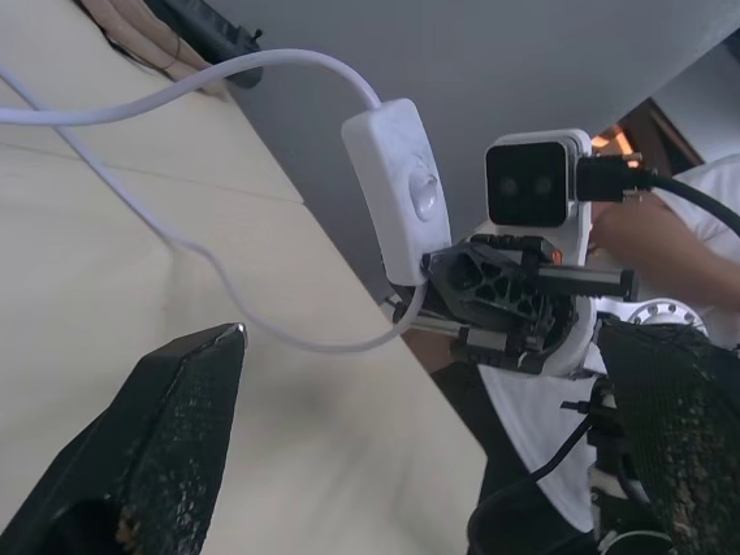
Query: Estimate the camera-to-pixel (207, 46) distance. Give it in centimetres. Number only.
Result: 60.1
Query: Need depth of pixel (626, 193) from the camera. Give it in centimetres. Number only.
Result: 22.7
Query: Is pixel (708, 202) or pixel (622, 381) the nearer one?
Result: pixel (622, 381)
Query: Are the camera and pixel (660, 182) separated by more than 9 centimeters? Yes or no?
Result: Yes
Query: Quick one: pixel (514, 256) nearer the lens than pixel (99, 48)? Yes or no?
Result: Yes
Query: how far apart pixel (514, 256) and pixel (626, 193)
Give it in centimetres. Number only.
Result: 5.9
